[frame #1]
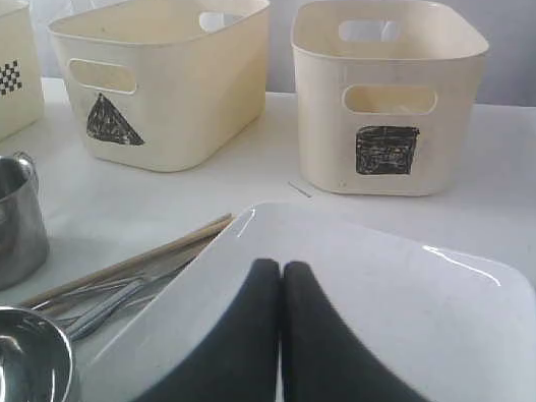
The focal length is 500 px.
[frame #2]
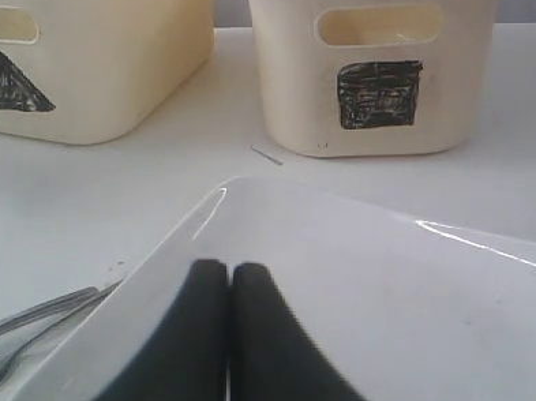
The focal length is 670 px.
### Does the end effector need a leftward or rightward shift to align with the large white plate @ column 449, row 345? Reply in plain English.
The large white plate @ column 449, row 345? right.

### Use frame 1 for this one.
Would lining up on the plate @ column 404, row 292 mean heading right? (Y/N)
Y.

